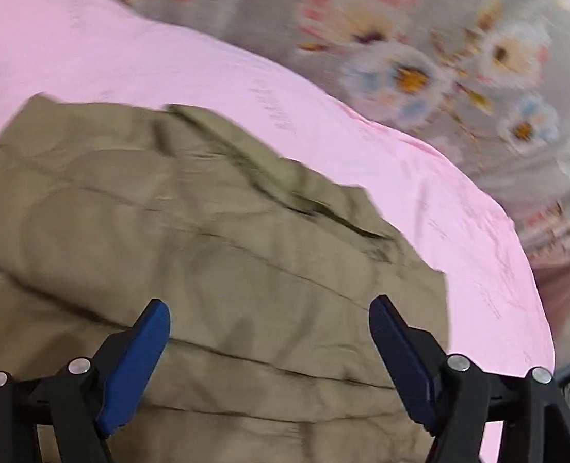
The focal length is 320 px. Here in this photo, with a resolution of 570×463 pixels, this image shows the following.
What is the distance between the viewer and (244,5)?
438 millimetres

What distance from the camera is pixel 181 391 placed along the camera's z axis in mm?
159

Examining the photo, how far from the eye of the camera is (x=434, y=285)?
35.0cm

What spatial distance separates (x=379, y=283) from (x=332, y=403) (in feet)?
0.486

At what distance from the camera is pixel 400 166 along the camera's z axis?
1.825ft

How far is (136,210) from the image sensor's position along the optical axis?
226mm

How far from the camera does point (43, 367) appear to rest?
125 millimetres

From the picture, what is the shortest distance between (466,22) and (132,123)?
54.5 cm

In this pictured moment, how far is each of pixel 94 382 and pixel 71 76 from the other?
15.01 inches

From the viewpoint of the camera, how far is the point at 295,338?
0.233 m

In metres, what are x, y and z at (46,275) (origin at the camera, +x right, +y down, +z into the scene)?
(-0.150, 0.030, 0.159)

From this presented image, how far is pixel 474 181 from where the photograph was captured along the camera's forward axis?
0.689 meters

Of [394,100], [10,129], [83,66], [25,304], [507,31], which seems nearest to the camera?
[25,304]

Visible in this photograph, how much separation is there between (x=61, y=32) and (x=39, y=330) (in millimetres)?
397

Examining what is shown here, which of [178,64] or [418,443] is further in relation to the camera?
[178,64]

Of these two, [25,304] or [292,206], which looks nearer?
[25,304]

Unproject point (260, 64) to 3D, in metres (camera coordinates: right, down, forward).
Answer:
(-0.038, -0.271, 0.463)

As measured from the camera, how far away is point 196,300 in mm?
206

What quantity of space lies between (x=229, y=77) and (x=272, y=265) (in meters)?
0.306

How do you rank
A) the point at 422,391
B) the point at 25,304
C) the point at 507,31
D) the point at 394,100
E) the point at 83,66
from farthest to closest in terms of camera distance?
the point at 394,100, the point at 507,31, the point at 83,66, the point at 25,304, the point at 422,391

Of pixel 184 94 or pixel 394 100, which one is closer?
pixel 184 94

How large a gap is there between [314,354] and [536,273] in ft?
3.274

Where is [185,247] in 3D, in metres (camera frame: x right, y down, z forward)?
(-0.074, 0.013, 0.228)
